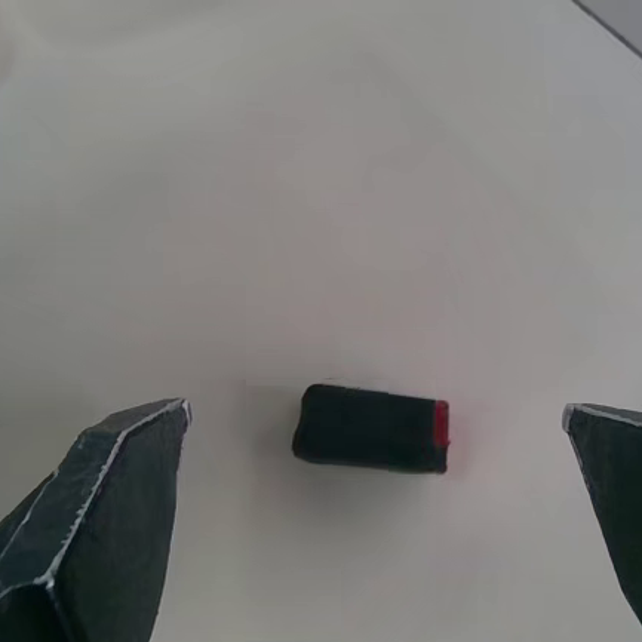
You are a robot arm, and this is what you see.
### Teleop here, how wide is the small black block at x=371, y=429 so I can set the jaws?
17 mm

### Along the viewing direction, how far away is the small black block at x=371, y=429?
125 mm

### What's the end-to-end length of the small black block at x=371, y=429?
32 mm

